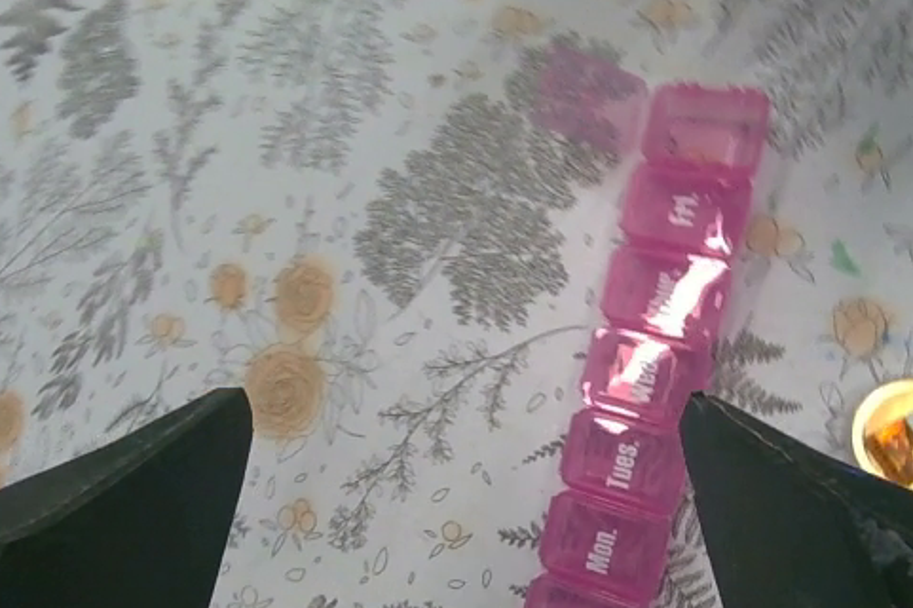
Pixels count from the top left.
What's the left-right separation from the fingertips to the small round gold disc at pixel 891,437? Roughly is fine. 5in to the right
Should the end effector go left or right so it's aligned with the pink pill organiser at pixel 604,546? right
